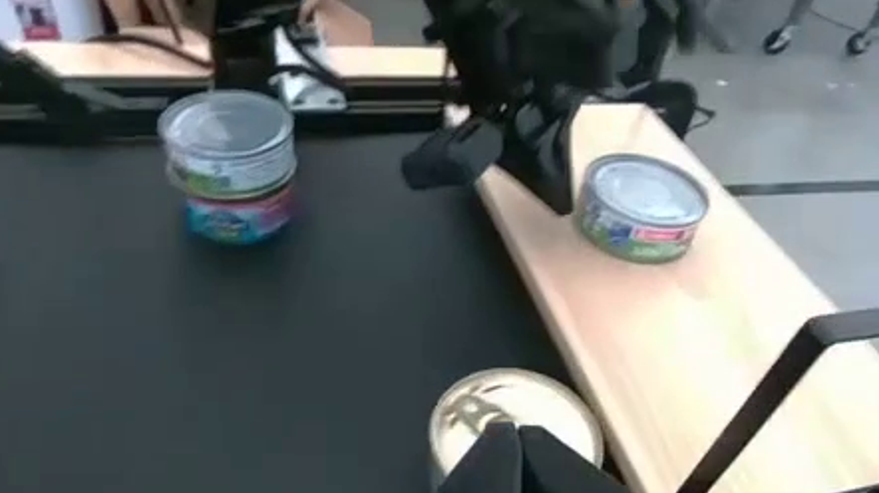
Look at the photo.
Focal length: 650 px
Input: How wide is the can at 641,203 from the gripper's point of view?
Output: 3.1 in.
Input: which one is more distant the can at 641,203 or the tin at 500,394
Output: The can.
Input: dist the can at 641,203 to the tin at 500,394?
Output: 6.8 in.
